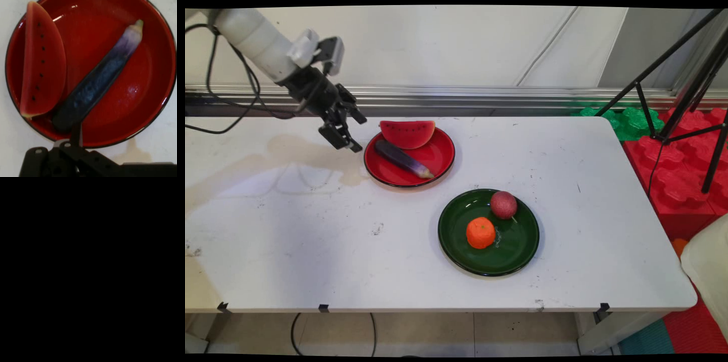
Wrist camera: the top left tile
how much further is the red plate at pixel (148, 73) than the red watermelon slice at pixel (41, 59) from the cam
Roughly is fine.
=> Depth difference is 0.05 m.
Need depth of point (4, 64) from the camera. Roughly is fine.
=> Approximately 0.36 m.
Can you tell how far the purple eggplant at pixel (96, 83) is from the camera? Roughly is fine.
=> About 0.30 m.
Camera-to-point (150, 111) range? Roughly is fine.
=> I'd estimate 0.30 m.
The red plate at pixel (148, 73) from the red watermelon slice at pixel (41, 59), distance? Roughly is fine.
=> roughly 0.16 m
Roughly how far is point (64, 16) from the purple eggplant at pixel (96, 83) in the actual scene? Roughly is fine.
=> roughly 0.13 m
Camera distance of point (116, 109)? Roughly is fine.
=> It's 0.33 m away.
How far back from the lens is point (64, 16)? Roughly is fine.
=> 0.36 m, roughly.
